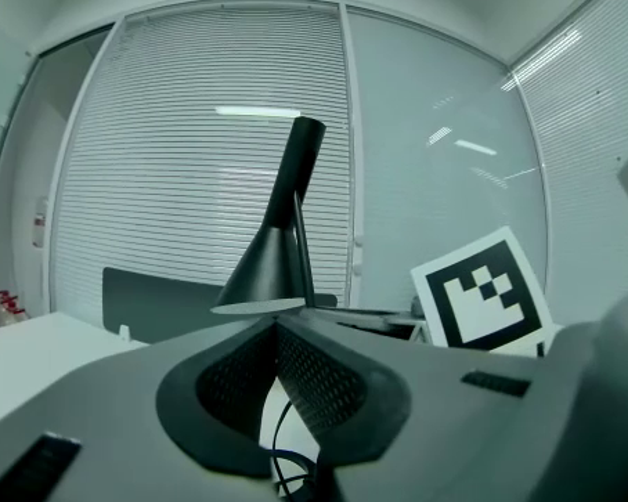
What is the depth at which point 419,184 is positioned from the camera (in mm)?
751

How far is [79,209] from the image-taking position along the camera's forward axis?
48.5cm

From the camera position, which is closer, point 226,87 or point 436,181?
point 226,87

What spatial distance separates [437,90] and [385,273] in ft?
2.846

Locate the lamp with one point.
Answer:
(275,257)

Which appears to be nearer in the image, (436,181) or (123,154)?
(123,154)

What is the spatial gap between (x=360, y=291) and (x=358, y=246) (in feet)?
0.491

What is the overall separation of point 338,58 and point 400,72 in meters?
0.293

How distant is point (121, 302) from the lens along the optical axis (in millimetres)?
525

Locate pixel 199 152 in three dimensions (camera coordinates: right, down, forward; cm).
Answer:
(-38.0, -32.9, 58.2)

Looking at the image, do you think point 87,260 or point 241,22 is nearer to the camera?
point 87,260

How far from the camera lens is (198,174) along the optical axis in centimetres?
58.7

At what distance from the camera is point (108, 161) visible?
19.73 inches

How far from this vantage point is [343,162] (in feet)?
2.261

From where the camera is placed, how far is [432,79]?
29.64 inches

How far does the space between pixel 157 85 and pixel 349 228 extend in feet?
3.121

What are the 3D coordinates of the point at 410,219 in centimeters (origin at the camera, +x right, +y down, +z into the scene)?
(35.3, -10.7, 74.8)

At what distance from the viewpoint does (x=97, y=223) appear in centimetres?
51.0
